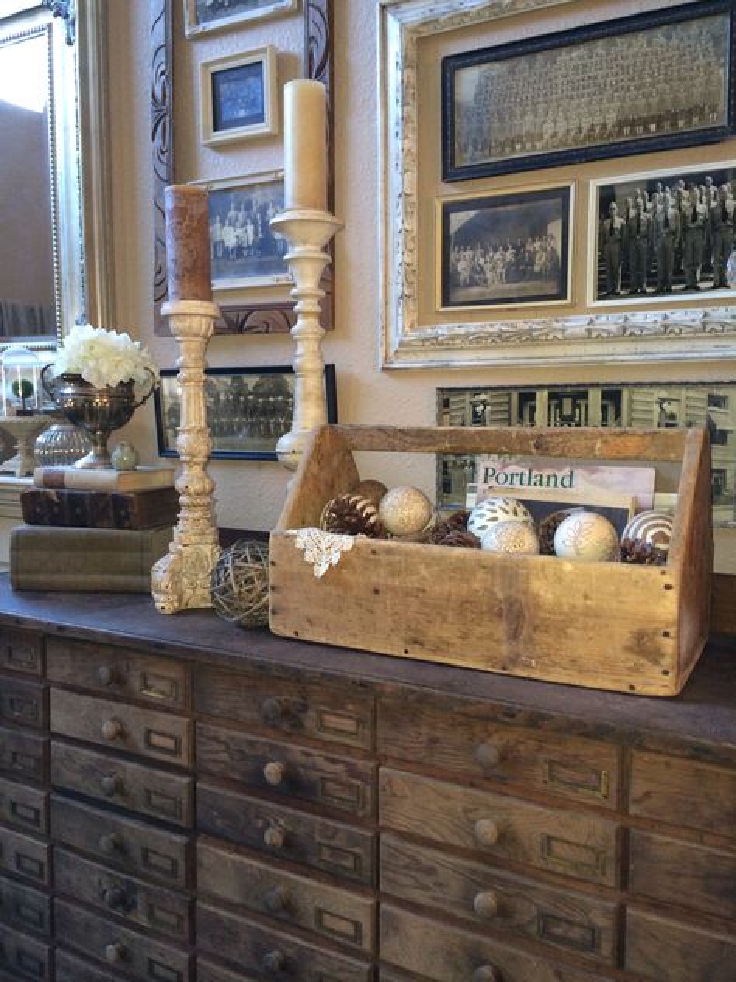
**How far would I have to move to get from the tall wooden candlestick located at (191, 431) to the silver footed compote bowl located at (93, 409) in a straight line?**
0.20 m

**Tell me by how much the silver footed compote bowl located at (93, 409) is farther from the camera than the decorative twine ball located at (243, 583).**
0.23 m

**how far away is the tall wooden candlestick located at (191, 431) from the camera in this shot**
1.52 m

**Which lies at the greater depth: the cream pillar candle located at (305, 146) or the framed vintage photograph located at (238, 409)?**
the framed vintage photograph

**Q: distance between the cream pillar candle located at (305, 146) and the decorative twine ball located at (243, 583)?**
0.55 m

